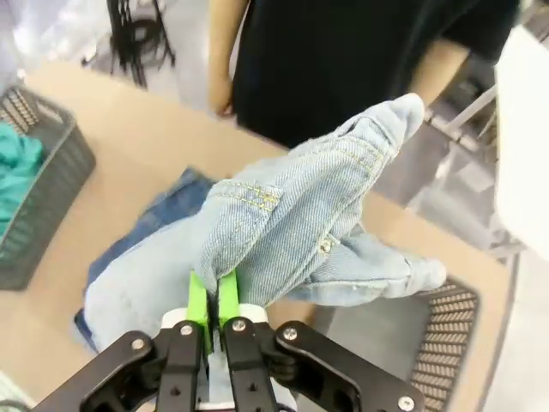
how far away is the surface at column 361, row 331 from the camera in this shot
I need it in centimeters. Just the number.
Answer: 45.8
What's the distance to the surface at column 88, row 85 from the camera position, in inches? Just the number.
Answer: 20.7
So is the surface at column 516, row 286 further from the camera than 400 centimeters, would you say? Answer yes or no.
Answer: No.
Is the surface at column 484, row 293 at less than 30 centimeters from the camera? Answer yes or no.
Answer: No.
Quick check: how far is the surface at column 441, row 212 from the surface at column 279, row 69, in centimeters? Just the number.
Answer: 132.3
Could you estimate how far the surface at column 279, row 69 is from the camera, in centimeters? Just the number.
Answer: 48.4
